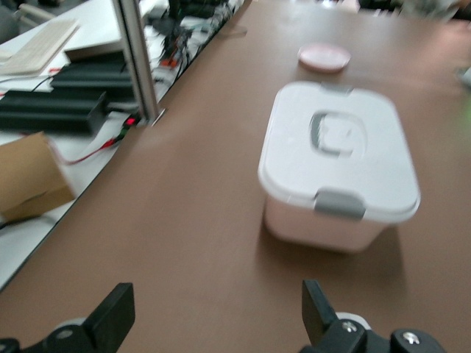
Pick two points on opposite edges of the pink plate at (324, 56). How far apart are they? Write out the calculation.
True size ≈ 18.0 cm
Opposite edges: (298, 53), (348, 62)
Size in pixels = √((348 - 298)² + (62 - 53)²) = 51 px
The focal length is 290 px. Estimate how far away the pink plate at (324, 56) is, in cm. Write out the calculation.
Depth = focal length × true size / size in pixels = 290 × 18.0 / 51 = 102.4 cm
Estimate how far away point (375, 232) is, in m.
0.423
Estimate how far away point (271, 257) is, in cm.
49.5
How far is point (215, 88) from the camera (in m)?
0.881
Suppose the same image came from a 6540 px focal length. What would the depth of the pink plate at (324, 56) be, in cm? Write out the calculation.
Depth = focal length × true size / size in pixels = 6540 × 18.0 / 51 = 2308.2 cm
